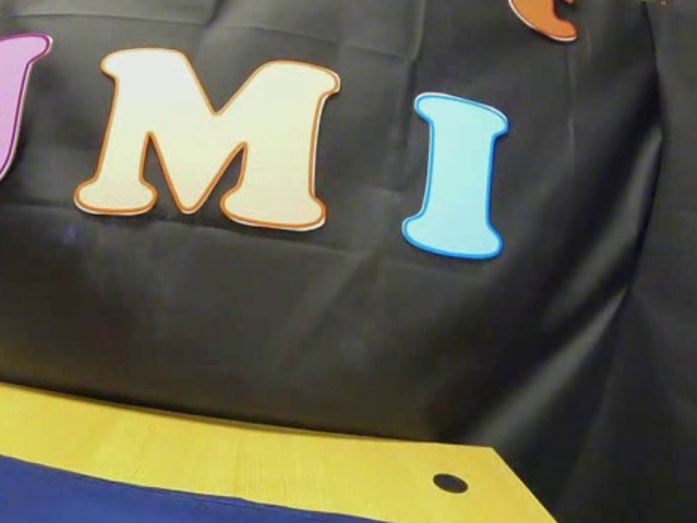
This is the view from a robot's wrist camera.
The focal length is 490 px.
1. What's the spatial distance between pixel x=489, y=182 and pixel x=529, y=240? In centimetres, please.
12.7
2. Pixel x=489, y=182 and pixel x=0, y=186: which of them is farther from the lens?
pixel x=489, y=182
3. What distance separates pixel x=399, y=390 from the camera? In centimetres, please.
74.0
